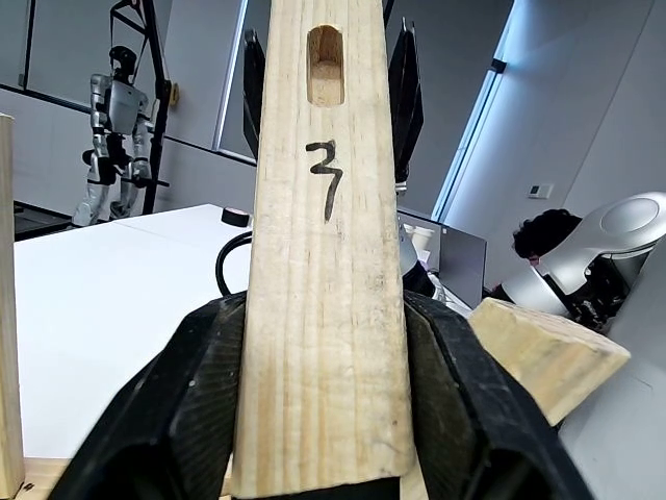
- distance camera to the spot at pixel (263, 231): 88 millimeters
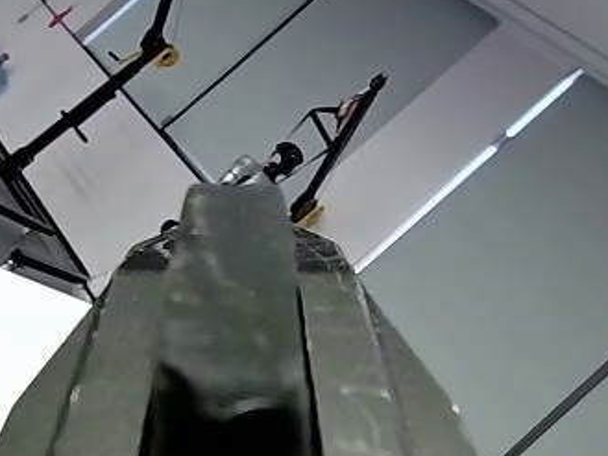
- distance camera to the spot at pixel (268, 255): 71 millimeters
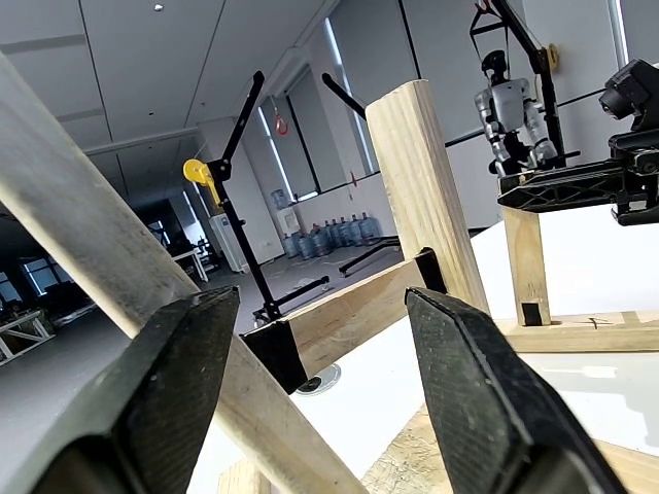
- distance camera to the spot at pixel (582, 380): 235 millimeters
